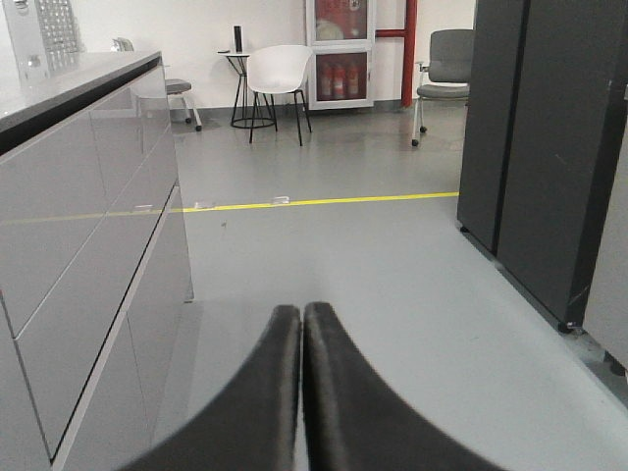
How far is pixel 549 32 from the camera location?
61.83 inches

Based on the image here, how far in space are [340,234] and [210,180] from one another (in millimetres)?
1243

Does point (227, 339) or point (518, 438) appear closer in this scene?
point (518, 438)

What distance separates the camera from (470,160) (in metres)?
2.216

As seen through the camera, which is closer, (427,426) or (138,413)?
(427,426)

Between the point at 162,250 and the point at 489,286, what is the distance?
1282 mm

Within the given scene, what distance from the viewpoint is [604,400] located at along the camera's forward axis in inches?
53.16

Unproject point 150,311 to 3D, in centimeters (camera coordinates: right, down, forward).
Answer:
(-36.4, 23.6, 118.0)

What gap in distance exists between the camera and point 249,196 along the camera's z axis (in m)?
2.971

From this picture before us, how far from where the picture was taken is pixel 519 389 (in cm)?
140.7

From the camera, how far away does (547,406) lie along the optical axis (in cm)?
133.8

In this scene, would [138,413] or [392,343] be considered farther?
[392,343]

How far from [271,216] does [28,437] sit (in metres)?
2.121

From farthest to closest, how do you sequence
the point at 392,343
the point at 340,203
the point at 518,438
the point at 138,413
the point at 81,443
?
the point at 340,203 → the point at 392,343 → the point at 518,438 → the point at 138,413 → the point at 81,443

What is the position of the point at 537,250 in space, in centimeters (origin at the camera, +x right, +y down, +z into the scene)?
(84.2, 13.0, 173.4)

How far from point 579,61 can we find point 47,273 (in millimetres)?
1502

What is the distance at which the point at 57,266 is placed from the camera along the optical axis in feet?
2.197

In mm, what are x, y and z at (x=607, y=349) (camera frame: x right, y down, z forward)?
(881, 389, 1396)

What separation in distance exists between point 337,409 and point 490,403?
147.2 centimetres

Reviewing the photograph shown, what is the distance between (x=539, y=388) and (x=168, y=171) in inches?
50.40

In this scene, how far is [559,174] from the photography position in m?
1.573

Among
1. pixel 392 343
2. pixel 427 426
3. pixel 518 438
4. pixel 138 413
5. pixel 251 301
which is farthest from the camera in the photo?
pixel 251 301

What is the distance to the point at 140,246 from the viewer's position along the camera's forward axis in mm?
1122
